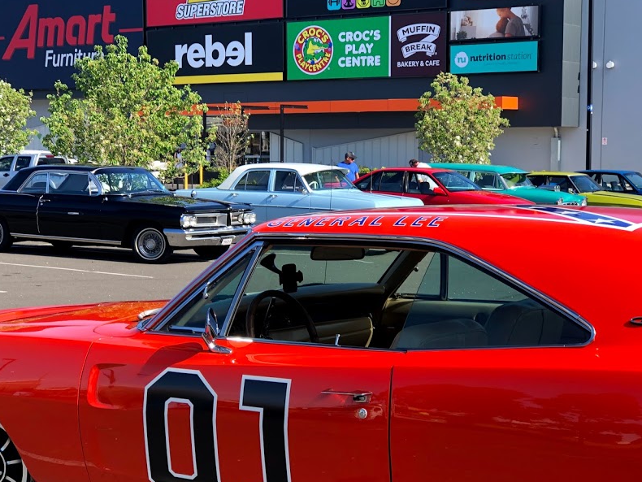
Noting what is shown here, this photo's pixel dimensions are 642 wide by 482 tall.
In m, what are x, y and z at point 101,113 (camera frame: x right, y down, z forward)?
(-5.13, -2.98, 22.92)

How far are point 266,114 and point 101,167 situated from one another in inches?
1126

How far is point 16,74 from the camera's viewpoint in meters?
52.8

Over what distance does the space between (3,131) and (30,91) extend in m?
10.2

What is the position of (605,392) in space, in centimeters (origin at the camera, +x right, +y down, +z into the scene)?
(84, 45, 293)

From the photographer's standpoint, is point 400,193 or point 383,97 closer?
point 400,193

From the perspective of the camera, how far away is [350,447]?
3297 mm

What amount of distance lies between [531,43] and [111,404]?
39336mm

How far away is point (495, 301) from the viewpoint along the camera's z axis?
14.6 ft

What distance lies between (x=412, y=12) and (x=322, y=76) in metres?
4.99

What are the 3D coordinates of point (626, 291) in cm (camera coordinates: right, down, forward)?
(95, 16, 307)

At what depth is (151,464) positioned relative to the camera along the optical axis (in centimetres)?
371

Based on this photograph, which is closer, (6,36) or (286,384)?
(286,384)

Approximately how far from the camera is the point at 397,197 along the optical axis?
61.2ft

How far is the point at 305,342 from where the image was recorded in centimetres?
377

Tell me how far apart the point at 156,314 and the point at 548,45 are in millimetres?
39028

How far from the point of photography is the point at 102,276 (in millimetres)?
14763

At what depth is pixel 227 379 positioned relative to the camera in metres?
3.56

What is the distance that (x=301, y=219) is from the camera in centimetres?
394

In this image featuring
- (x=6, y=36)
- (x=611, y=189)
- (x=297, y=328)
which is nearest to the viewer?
(x=297, y=328)

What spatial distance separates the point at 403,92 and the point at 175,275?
98.7 ft

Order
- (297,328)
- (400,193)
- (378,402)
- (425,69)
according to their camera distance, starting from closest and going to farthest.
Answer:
(378,402), (297,328), (400,193), (425,69)

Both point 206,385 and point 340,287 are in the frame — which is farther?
point 340,287
